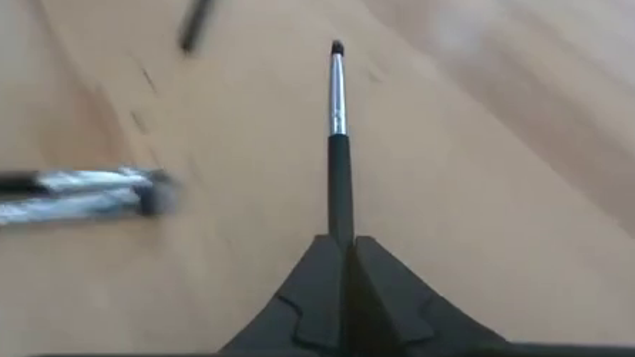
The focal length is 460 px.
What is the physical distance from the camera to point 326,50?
0.582ft

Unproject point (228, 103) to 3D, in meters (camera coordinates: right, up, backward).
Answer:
(-0.031, 0.026, -0.161)

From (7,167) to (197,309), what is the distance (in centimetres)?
8.1

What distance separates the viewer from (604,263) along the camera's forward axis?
0.13 metres

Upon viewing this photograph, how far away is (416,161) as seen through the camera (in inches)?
5.82

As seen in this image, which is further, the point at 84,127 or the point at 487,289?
the point at 84,127

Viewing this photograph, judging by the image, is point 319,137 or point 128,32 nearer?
point 319,137

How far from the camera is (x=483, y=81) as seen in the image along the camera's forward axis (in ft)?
0.56

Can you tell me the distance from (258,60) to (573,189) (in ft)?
0.38

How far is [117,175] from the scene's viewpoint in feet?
0.45

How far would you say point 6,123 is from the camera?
15.3 centimetres

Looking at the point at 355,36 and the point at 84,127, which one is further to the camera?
the point at 355,36

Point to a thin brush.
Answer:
(338, 134)

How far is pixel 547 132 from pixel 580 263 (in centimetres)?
4.7

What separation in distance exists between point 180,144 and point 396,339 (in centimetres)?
10.7

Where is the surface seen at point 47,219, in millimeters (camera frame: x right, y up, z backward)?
(-80, -12, -132)

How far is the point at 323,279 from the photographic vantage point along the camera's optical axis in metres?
0.08

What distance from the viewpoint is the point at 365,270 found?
8.6 cm
